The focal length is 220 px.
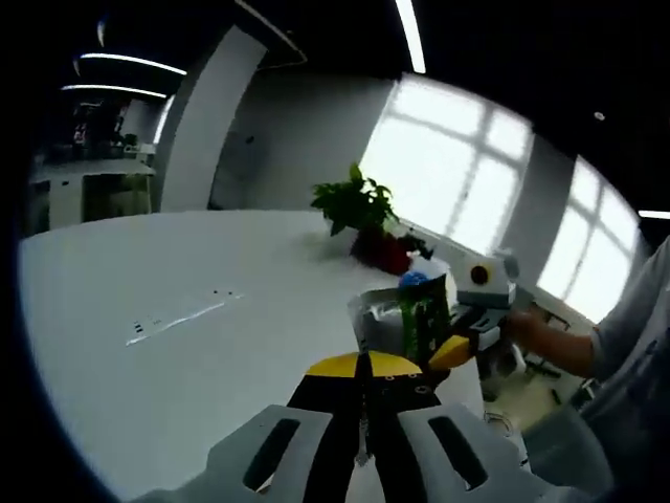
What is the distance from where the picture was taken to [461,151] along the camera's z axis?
1.948 m

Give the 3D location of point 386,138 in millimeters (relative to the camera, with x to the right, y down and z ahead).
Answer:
(331, -1288, 2136)

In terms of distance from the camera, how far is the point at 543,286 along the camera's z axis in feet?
5.930

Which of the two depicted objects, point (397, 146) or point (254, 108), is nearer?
point (397, 146)

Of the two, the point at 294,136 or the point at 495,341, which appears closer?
the point at 495,341

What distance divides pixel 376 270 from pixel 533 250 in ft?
6.634

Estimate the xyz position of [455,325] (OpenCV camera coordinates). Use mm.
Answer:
(119, 80, 237)

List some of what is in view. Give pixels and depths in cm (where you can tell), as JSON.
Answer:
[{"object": "blue cap", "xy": [414, 280]}, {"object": "leafy plant", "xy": [358, 202], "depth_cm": 90.4}, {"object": "red pot", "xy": [382, 254], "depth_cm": 96.8}, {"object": "white table", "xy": [158, 314]}]

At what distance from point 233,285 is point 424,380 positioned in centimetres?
48.3

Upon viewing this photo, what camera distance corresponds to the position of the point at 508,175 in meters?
1.835

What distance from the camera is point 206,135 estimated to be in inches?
67.45

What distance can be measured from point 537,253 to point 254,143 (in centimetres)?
365.1

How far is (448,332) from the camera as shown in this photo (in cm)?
21.8

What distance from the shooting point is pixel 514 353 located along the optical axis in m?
0.965

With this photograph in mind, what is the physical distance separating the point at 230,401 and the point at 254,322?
0.181 m

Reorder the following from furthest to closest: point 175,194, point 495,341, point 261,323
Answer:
1. point 175,194
2. point 261,323
3. point 495,341

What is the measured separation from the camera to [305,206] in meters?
2.463

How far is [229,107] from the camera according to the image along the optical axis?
1.736 meters
